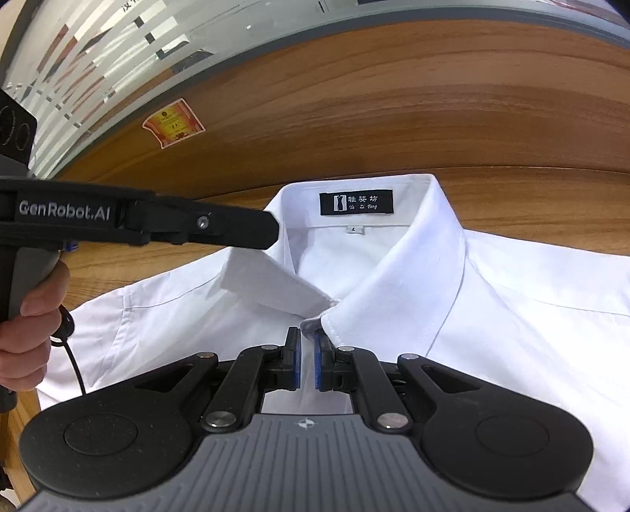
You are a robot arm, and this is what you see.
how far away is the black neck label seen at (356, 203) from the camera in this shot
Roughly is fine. 19 centimeters
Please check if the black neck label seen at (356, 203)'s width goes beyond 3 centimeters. No
